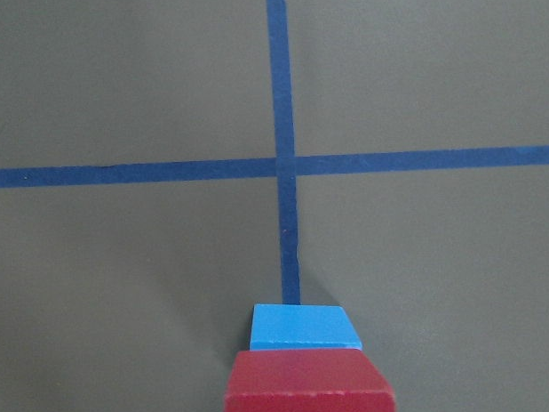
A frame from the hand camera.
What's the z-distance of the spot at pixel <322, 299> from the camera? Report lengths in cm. The camera is 22.3 cm from the spot at pixel <322, 299>.
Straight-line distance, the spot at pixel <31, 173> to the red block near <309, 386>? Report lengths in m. Close to 0.180 m.
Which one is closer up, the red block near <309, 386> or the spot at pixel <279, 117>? Pretty sure it's the red block near <309, 386>.
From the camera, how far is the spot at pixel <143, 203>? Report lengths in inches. I'd estimate 8.6 in.
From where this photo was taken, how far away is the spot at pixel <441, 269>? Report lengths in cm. 22.2 cm from the camera.
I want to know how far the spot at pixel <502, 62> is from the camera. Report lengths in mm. Roughly 212 mm.
